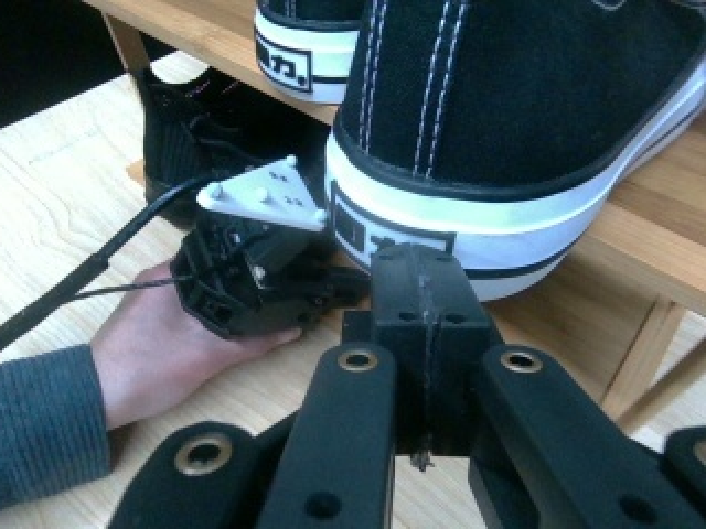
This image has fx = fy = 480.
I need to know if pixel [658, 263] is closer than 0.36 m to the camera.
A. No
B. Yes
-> B
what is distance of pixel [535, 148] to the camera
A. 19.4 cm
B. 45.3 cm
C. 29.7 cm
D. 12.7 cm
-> D
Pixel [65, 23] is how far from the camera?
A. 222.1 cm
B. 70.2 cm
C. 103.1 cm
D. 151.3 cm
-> B
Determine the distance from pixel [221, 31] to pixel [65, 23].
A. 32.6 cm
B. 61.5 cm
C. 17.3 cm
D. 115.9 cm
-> B
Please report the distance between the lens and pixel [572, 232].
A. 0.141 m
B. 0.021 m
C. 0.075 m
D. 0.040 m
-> A
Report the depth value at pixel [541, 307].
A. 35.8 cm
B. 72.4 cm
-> A
